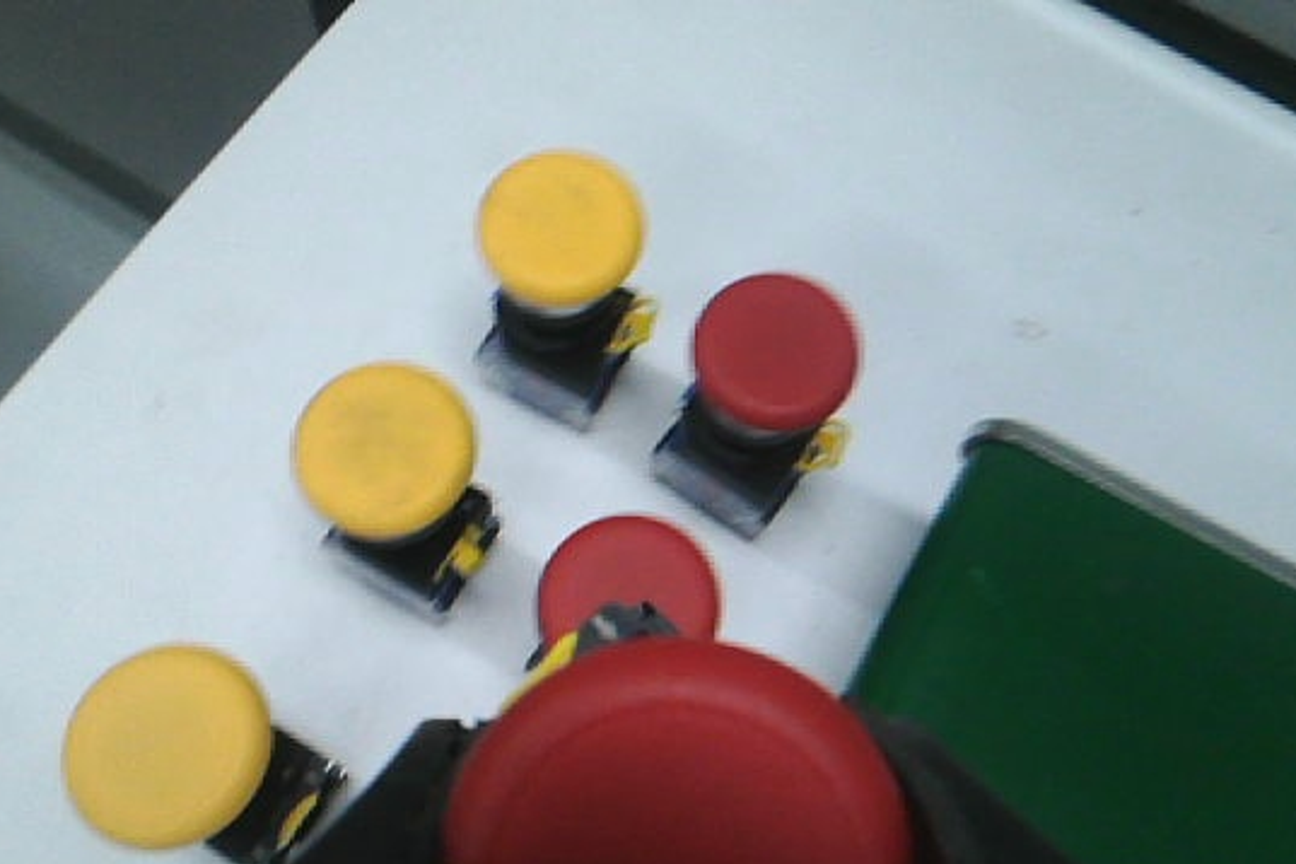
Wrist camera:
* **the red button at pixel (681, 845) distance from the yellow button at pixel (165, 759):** 0.162 meters.
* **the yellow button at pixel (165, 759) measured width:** 0.038 meters.
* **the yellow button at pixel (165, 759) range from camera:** 0.225 meters.
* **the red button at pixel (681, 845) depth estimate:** 0.095 meters.
